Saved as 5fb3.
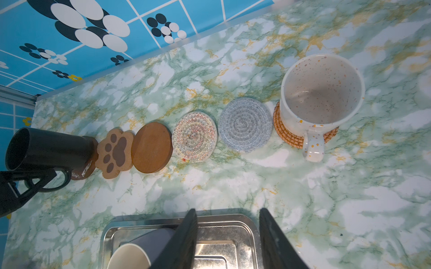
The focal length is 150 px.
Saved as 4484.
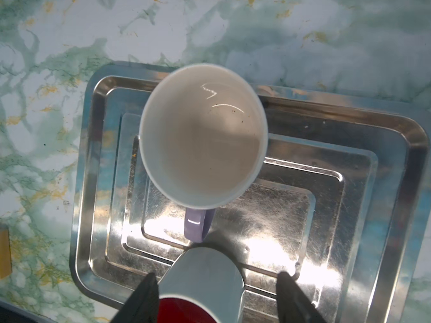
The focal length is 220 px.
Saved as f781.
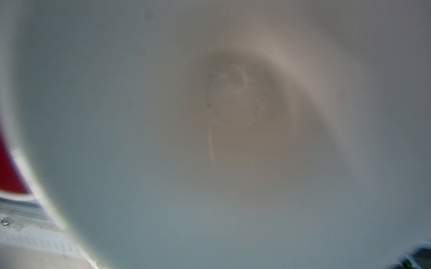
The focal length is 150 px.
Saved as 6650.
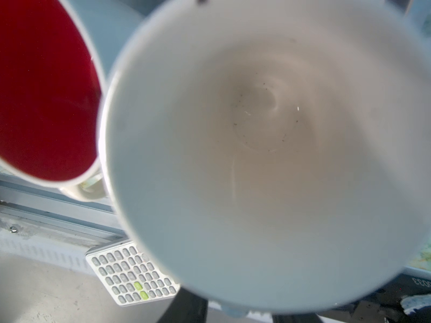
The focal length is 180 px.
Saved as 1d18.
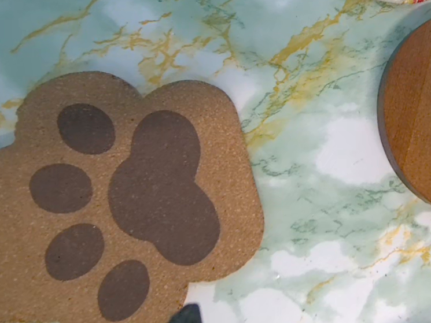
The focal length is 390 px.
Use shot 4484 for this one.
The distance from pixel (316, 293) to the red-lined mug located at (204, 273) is 11.9 centimetres.
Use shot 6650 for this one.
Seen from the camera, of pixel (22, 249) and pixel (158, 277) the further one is pixel (22, 249).
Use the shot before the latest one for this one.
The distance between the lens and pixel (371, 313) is 16.3 centimetres.
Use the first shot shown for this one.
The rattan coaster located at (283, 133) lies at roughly 27.5 centimetres from the camera.
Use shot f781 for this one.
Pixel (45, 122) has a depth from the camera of 5.0 centimetres.
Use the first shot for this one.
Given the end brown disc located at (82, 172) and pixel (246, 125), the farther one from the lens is the end brown disc located at (82, 172).
